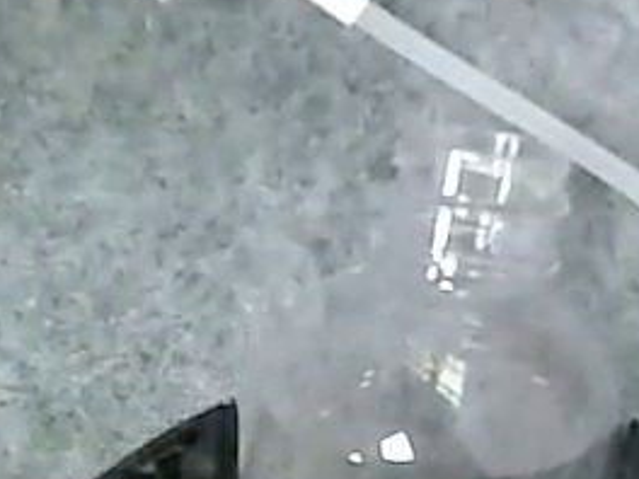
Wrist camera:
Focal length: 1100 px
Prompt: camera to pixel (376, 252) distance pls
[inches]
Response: The depth is 5.8 inches.

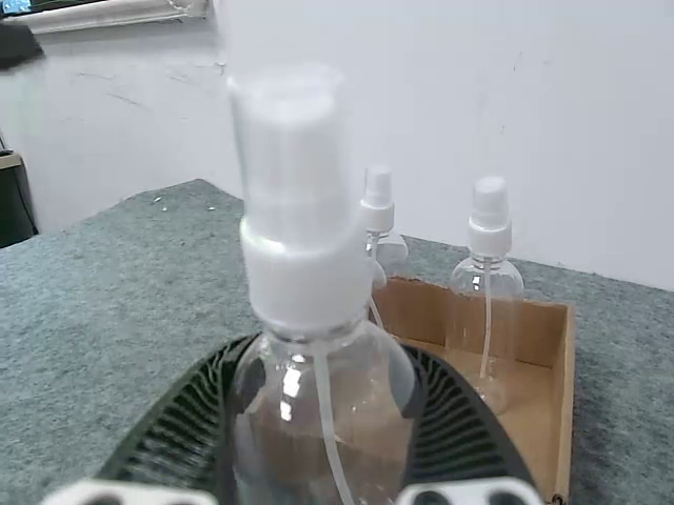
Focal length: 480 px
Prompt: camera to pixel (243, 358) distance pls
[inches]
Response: The depth is 4.3 inches.

